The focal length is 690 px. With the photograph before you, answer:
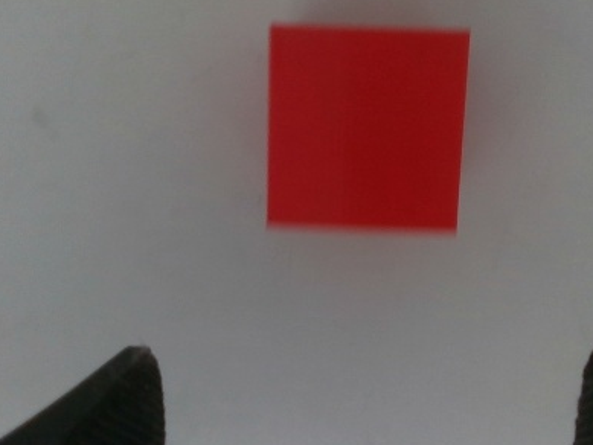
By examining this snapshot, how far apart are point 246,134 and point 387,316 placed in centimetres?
7.8

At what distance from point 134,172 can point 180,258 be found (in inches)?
1.27

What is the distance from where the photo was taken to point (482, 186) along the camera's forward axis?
0.23 meters

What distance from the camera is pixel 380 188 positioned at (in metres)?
0.17

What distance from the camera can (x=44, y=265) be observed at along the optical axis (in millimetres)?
240

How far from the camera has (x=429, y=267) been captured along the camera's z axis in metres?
0.23

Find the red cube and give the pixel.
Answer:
(369, 127)

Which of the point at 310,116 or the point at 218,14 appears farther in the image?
the point at 218,14

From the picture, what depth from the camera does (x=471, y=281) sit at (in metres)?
0.23

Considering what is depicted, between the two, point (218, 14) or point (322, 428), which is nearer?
point (218, 14)

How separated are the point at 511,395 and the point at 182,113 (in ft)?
0.48

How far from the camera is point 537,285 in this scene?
0.755 feet

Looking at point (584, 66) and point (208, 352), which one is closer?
point (584, 66)

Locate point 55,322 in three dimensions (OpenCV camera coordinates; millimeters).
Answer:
(-82, 34, 243)

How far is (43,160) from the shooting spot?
232mm

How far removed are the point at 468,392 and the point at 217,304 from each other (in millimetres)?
93

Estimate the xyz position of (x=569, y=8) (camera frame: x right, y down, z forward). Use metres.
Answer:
(0.085, -0.067, 0.212)

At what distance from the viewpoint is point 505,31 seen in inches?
8.44
